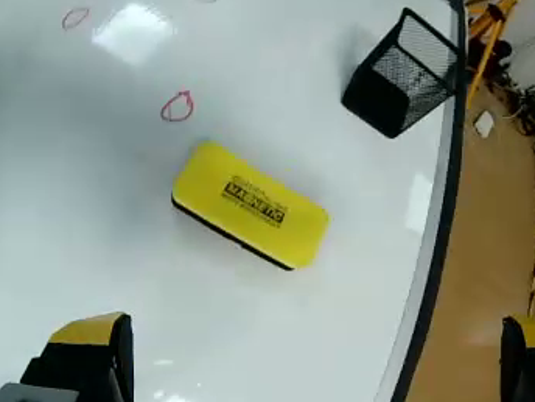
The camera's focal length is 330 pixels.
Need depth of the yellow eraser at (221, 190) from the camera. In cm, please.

21.4 cm or so.

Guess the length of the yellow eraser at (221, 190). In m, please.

About 0.108 m.

